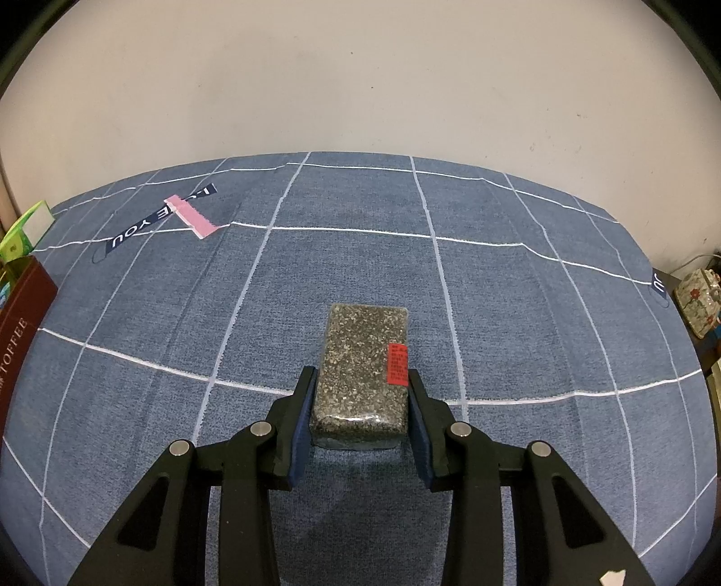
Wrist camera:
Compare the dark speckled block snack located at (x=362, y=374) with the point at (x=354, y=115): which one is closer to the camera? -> The dark speckled block snack located at (x=362, y=374) is in front.
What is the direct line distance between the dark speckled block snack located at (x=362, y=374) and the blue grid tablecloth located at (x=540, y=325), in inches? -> Approximately 4.9in.
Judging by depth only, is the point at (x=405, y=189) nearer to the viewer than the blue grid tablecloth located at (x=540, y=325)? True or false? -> False
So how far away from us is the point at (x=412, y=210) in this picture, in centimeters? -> The camera is 22.2cm from the point at (x=412, y=210).
